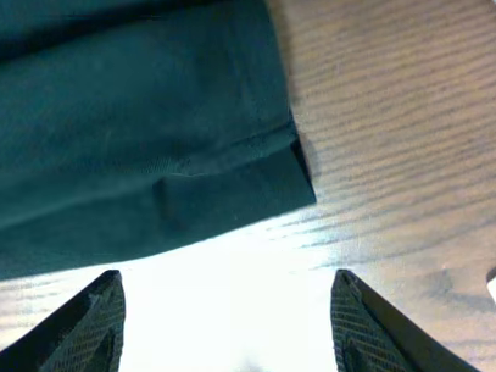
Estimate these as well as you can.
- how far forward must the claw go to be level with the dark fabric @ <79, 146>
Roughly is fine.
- About 9 centimeters.
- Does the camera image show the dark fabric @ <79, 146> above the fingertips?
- Yes.
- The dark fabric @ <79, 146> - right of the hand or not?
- No
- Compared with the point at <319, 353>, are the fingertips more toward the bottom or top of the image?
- Top.
